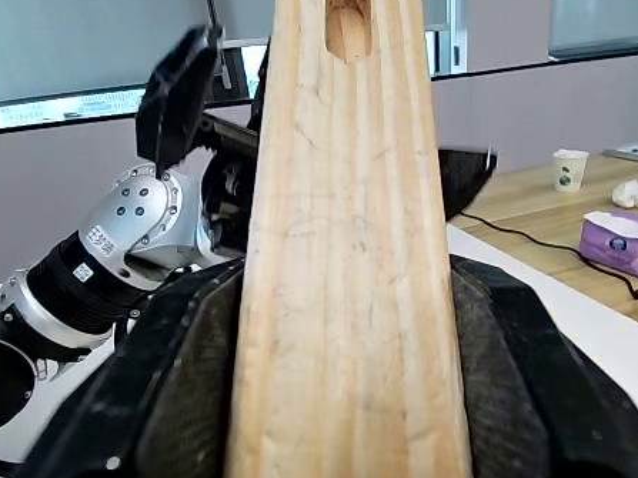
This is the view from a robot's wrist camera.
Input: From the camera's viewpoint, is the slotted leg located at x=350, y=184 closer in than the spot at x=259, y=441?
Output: Nope
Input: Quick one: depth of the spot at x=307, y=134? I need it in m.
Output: 0.096
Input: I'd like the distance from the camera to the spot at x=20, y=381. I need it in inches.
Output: 11.0
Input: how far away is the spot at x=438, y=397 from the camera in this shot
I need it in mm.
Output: 69
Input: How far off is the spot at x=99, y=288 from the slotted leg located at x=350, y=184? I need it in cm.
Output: 23.9
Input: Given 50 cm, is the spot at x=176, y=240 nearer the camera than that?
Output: Yep
